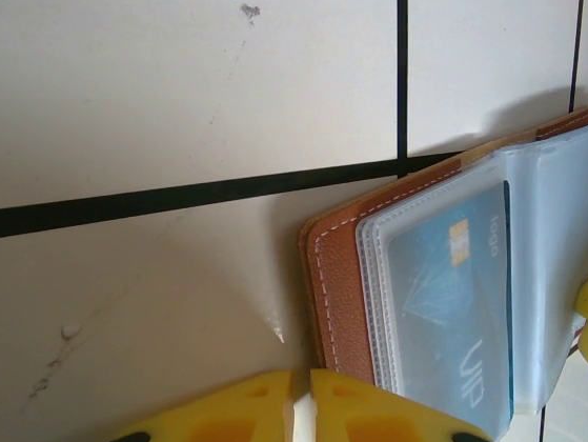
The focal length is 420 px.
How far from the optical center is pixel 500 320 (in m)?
0.126

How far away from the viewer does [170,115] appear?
0.070 meters

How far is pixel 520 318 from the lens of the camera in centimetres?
13.4

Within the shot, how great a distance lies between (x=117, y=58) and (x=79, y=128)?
0.012 meters

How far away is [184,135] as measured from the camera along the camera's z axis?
72 mm

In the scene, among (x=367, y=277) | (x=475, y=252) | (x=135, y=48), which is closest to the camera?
(x=135, y=48)

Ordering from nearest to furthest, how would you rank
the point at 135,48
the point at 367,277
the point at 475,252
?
the point at 135,48 < the point at 367,277 < the point at 475,252

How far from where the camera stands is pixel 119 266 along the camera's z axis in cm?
6.8

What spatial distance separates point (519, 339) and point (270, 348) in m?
0.094

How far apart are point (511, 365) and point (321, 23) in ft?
0.397

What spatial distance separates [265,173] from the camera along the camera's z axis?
82 millimetres

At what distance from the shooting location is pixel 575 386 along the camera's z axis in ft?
0.686

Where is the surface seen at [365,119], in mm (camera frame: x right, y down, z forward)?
(16, -23, 97)

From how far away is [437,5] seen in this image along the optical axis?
0.348 ft

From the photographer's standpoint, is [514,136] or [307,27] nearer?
[307,27]

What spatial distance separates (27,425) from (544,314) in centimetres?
14.9

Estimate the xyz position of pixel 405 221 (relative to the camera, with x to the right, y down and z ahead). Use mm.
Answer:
(25, 0, 93)

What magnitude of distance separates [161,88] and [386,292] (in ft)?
0.200

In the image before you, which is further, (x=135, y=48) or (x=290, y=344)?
(x=290, y=344)

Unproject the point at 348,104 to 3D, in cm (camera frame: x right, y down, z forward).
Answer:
(1.2, -2.6, 9.3)

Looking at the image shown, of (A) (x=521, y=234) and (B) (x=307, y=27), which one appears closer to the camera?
(B) (x=307, y=27)

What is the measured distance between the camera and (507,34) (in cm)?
12.7
